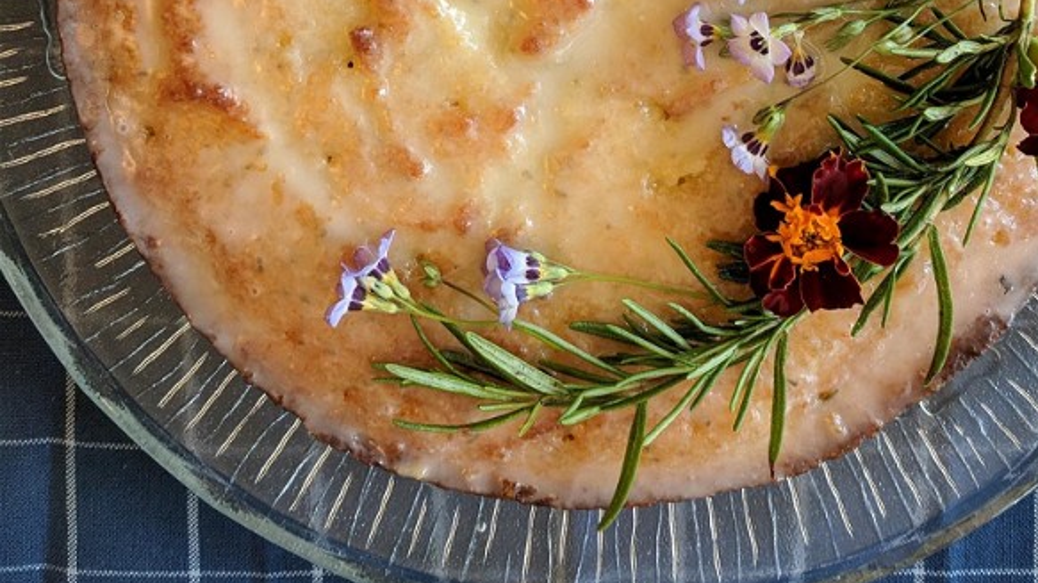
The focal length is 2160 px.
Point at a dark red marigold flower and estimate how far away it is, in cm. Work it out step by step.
Position in the image: (815, 236)
Edges: (774, 312), (856, 159)
Size in pixels = √((856 - 774)² + (312 - 159)²) = 174 px
True size ≈ 3.6 cm
Depth = focal length · true size / size in pixels = 2160 · 3.6 / 174 = 44.7 cm
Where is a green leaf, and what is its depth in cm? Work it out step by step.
Position in the image: (942, 307)
Edges: (931, 382), (935, 229)
Size in pixels = √((935 - 931)² + (382 - 229)²) = 153 px
True size ≈ 3.2 cm
Depth = focal length · true size / size in pixels = 2160 · 3.2 / 153 = 45.2 cm
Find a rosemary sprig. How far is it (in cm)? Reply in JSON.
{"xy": [906, 166], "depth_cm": 46.2}
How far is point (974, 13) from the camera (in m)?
0.471
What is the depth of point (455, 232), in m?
0.472
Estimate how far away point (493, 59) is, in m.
0.471
